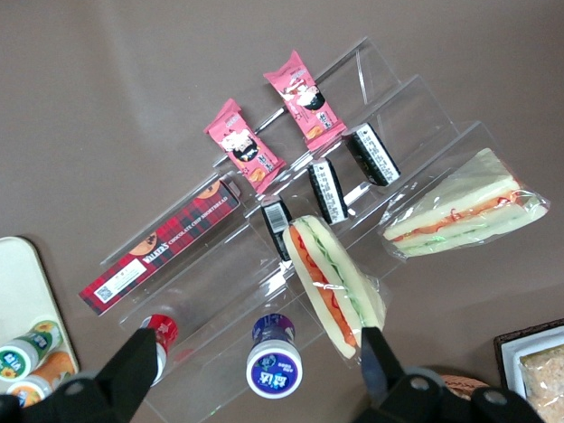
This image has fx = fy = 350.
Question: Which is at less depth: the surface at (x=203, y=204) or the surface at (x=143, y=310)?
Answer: The surface at (x=203, y=204).

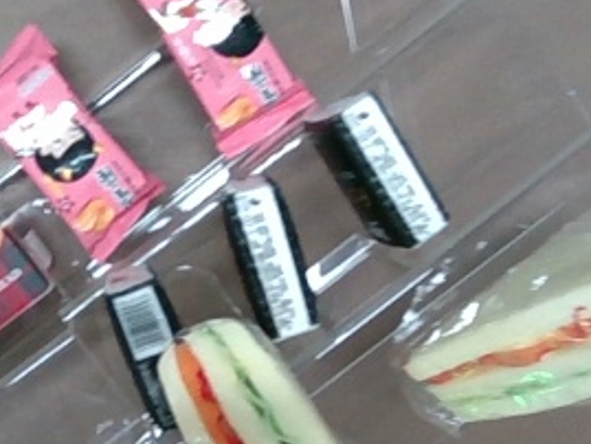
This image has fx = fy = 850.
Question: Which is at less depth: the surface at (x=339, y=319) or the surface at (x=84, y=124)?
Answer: The surface at (x=84, y=124).

